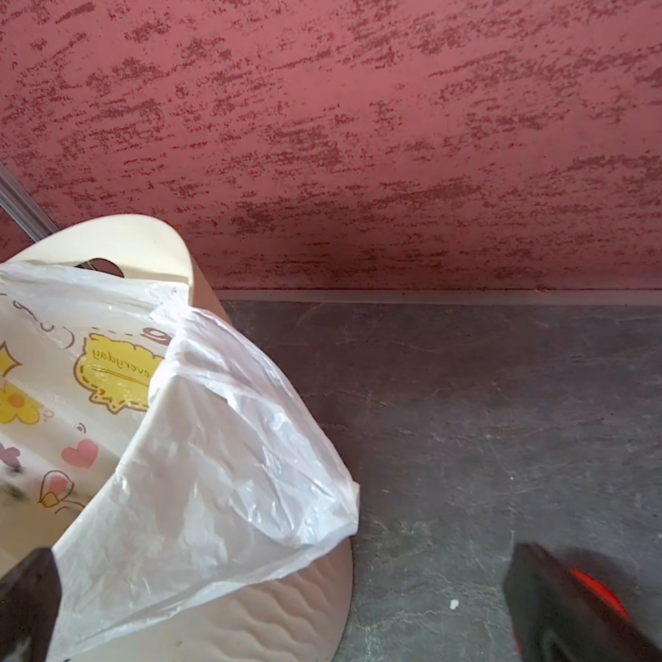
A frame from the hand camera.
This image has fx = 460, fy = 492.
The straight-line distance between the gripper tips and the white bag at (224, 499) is 9.7 cm.
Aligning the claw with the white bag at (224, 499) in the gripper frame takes 2.3 cm to the left and 5.8 cm down.
